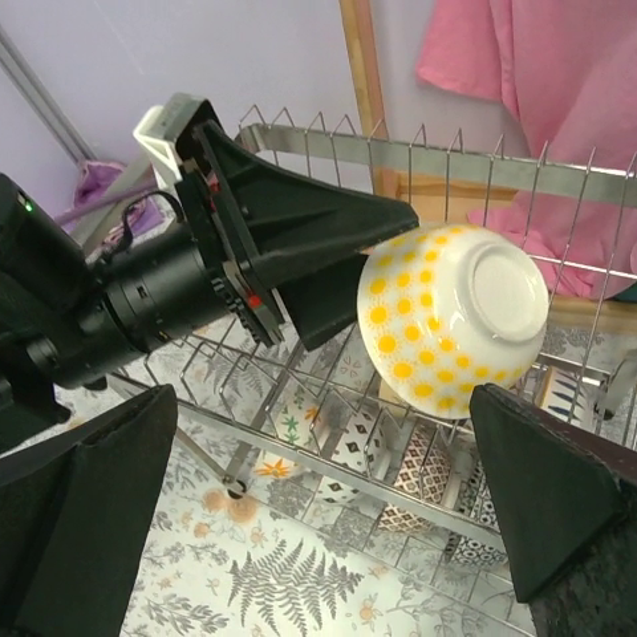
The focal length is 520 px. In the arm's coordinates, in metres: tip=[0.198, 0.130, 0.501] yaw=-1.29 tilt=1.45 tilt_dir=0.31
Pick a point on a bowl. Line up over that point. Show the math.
Bowl: at (454, 301)
Where the gripper would land: (421, 584)
Gap right in the image ≈ 0.047 m
Gap up in the image ≈ 0.084 m
Image right, in the arm's axes = (cos(yaw), sin(yaw)) = (cos(-1.29), sin(-1.29)) = (0.277, -0.961)
Image up, in the arm's axes = (-sin(yaw), cos(yaw)) = (0.961, 0.277)
Move = gap right * image right + gap up * image up = 0.047 * (0.277, -0.961) + 0.084 * (0.961, 0.277) = (0.094, -0.022) m
Goal = tip + move = (0.198, 0.130) + (0.094, -0.022) = (0.292, 0.108) m
Distance to move = sqrt(0.094^2 + (-0.022)^2) = 0.097 m
Lined up before the move (within 0.02 m)? 0.097 >= 0.02, so no
